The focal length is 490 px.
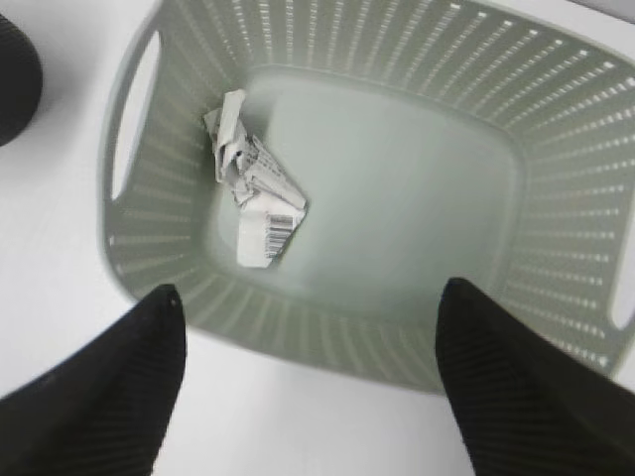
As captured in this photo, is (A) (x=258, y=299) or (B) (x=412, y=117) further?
(B) (x=412, y=117)

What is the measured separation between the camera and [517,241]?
26.4 centimetres

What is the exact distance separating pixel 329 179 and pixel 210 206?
0.216 feet

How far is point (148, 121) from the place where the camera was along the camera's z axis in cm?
19.0

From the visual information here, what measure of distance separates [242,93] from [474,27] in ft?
0.37

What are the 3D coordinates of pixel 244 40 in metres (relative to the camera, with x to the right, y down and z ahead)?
(-0.036, -0.087, 0.237)

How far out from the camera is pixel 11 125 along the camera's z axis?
0.25 metres

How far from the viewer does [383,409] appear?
26.8 cm

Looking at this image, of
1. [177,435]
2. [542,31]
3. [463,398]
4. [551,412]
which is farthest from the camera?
[177,435]

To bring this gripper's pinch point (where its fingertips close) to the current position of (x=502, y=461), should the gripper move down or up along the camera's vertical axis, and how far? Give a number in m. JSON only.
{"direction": "down", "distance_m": 0.018}

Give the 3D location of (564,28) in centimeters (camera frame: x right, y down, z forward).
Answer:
(13.6, -10.7, 27.3)

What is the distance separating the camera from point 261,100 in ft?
0.86

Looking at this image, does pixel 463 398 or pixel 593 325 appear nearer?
pixel 463 398

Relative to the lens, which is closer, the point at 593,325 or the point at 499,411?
the point at 499,411

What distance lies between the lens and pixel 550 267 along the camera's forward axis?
9.31 inches

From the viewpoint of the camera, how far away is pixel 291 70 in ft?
0.86

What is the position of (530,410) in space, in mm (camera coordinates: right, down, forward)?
(33, 30, 77)

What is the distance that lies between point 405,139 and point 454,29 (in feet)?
0.23

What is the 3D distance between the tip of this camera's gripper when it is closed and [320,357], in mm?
94

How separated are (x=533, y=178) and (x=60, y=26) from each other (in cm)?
26.0

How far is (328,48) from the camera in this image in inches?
9.58

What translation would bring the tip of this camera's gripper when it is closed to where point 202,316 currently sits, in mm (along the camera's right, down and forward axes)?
(-48, 15, 84)

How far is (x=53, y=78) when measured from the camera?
254 millimetres

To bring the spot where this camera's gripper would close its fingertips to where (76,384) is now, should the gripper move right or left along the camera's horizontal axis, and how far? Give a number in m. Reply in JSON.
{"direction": "left", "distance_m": 0.036}

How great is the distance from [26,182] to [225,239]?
10.5 centimetres

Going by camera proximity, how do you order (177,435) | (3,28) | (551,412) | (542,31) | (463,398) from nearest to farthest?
(551,412) < (463,398) < (542,31) < (3,28) < (177,435)

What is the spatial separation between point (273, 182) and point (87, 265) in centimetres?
10.6
